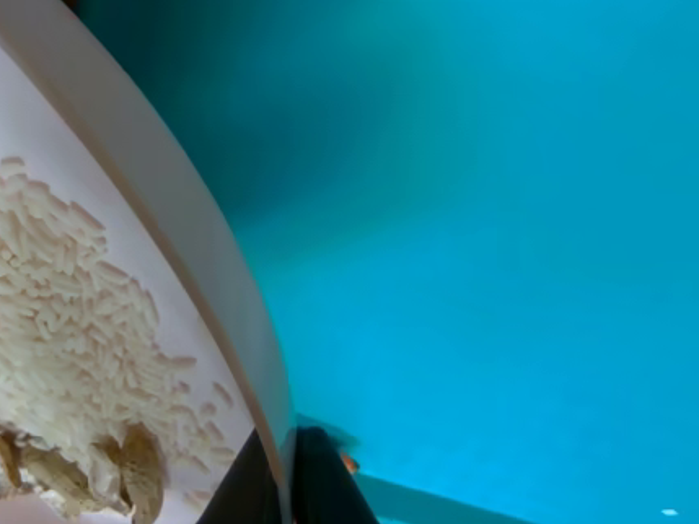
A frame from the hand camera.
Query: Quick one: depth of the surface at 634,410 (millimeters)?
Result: Approximately 255 millimeters
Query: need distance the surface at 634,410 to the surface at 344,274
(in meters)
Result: Approximately 0.151 meters
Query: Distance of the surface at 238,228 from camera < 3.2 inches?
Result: No
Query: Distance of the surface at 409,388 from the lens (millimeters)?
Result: Approximately 247 millimeters
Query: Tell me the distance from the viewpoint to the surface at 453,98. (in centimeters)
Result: Approximately 17.9 centimeters
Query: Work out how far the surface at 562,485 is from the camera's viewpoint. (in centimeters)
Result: Approximately 28.3 centimeters
